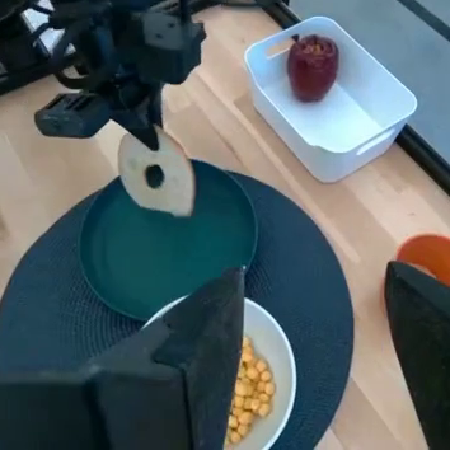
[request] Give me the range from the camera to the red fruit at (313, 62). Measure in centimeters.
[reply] 51.9 cm
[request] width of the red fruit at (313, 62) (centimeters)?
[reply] 6.4 cm
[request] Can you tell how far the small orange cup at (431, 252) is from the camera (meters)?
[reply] 0.412 m
